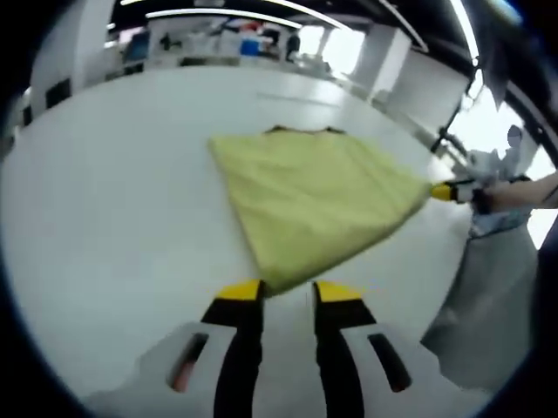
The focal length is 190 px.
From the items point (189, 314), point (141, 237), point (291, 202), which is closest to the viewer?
point (189, 314)

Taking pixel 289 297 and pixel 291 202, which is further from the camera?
pixel 291 202

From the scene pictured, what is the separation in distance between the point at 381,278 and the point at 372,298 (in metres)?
0.025

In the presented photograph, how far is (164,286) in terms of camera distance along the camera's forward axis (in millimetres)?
101

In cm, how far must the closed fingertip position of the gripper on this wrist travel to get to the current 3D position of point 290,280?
1.1

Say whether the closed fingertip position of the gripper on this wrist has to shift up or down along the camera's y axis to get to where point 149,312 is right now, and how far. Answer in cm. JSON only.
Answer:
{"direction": "down", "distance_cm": 2.3}

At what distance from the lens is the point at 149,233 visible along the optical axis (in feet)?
0.402

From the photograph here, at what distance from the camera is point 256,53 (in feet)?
5.886

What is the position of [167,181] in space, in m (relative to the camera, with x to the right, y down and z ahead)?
(-0.123, -0.024, 0.164)

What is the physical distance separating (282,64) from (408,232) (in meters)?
2.573

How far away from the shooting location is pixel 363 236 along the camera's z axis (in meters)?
0.175

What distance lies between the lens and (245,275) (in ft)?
0.416

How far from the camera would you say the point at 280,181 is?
0.633ft

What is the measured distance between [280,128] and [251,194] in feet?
0.556

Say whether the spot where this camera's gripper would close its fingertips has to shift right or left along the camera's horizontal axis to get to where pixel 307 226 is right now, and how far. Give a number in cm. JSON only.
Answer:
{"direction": "right", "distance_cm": 2.1}

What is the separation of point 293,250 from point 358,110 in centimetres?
72.3

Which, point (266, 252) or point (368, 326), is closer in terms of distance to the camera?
point (368, 326)

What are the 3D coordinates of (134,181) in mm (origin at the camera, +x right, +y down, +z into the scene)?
(-164, -24, 151)

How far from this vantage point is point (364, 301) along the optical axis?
13.3 centimetres

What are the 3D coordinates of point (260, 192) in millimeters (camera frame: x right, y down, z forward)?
(-25, -12, 176)

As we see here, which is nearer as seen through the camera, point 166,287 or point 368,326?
point 368,326

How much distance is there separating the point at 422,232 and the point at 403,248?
2.75 inches

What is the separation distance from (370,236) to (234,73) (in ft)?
2.619

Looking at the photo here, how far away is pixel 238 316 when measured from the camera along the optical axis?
0.071 metres

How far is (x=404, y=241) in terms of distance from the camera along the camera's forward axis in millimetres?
196

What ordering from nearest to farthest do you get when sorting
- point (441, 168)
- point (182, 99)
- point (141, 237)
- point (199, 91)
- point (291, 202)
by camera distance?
1. point (141, 237)
2. point (291, 202)
3. point (182, 99)
4. point (199, 91)
5. point (441, 168)

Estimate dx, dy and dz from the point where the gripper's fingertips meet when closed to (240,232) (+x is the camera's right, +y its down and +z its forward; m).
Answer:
(-0.036, -0.027, 0.027)
